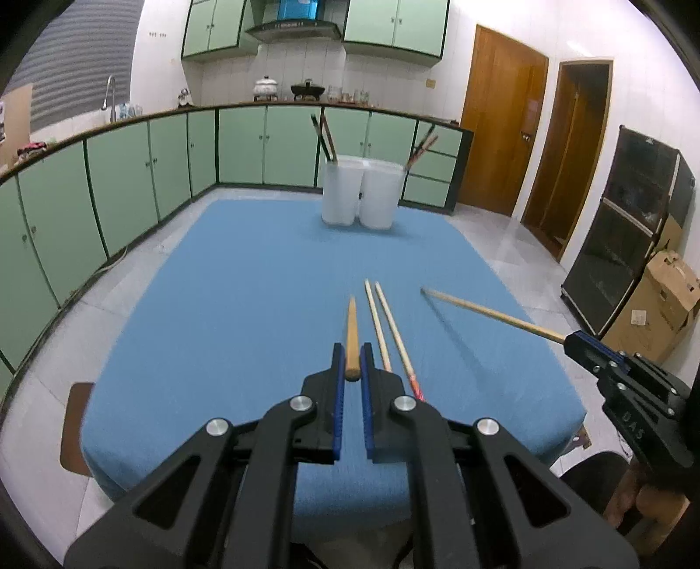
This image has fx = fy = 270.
Which is farther from the spot the photo was taken from, point 495,403 or point 166,160? Answer in a sentence. -> Point 166,160 sits farther back.
Depth of point 232,152 from the viewer? Roughly is fine. Tell me briefly. -> 1992mm.
Nearer to camera: point 569,184, or point 393,200? Tell me briefly. -> Closer: point 393,200
What distance separates point 445,234 from point 166,160? Roughly is fine. Tell me briefly. -> Best guess: 1808mm.
distance camera point 445,234
Roughly is fine. Tell me briefly. -> Depth: 560mm.
Estimate the distance that separates point 393,200 and point 232,152. Roughly is fine. Answer in a sentence. -> That's roughly 2126mm.
From the camera, how far is point 402,230? Roughly is fine. Tell me briefly. -> Around 536mm.
